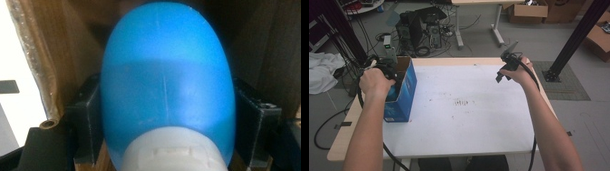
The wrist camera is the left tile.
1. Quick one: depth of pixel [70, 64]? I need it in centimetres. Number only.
9.1
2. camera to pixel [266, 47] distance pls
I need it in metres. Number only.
0.094
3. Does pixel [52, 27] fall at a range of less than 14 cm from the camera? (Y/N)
Y
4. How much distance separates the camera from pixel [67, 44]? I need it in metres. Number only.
0.089
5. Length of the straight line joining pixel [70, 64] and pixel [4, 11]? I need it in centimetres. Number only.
21.8
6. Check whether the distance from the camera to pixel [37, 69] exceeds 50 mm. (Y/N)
Y
